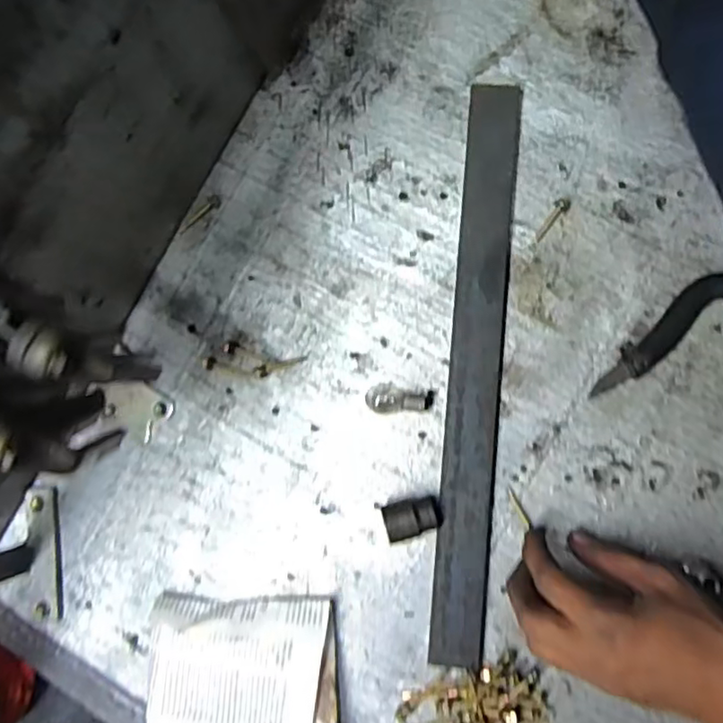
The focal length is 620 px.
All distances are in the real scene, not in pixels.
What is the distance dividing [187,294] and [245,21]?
209 millimetres

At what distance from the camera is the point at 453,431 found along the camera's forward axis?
466mm

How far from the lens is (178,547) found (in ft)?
1.634

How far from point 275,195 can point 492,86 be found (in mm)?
192

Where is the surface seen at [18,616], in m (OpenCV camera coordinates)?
(-0.283, 0.210, 0.508)

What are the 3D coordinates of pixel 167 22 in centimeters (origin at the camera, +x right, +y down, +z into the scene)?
(-11.7, -20.4, 37.1)

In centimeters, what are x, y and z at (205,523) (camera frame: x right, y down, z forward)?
(-12.5, 13.0, 49.3)

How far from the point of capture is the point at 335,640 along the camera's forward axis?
47.3 cm

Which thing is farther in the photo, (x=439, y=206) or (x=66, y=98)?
(x=439, y=206)

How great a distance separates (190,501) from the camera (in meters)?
0.496

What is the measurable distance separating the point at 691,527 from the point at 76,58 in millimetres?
498

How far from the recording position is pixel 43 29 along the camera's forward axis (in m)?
0.302

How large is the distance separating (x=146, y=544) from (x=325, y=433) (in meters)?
0.173

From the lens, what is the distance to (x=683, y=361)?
456mm

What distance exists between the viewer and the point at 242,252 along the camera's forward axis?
506mm

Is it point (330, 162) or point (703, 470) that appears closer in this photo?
point (703, 470)

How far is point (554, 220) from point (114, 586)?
1.497ft

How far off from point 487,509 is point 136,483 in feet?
0.924

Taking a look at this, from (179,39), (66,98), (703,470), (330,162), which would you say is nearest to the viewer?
(66,98)

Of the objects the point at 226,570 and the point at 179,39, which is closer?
the point at 179,39

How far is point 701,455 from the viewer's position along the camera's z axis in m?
0.452

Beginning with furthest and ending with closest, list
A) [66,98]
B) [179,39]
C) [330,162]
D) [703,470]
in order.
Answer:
[330,162]
[703,470]
[179,39]
[66,98]

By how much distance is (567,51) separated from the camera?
48.2 centimetres
